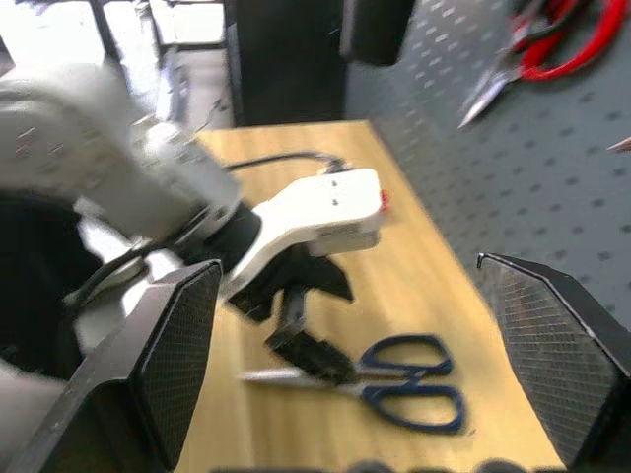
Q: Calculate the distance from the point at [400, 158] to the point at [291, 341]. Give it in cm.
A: 34.6
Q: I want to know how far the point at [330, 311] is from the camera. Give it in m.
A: 0.361
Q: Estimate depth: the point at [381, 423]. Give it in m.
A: 0.292
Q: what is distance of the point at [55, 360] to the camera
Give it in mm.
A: 224
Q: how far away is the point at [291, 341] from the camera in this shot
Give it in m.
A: 0.239
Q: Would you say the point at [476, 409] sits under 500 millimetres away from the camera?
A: Yes.
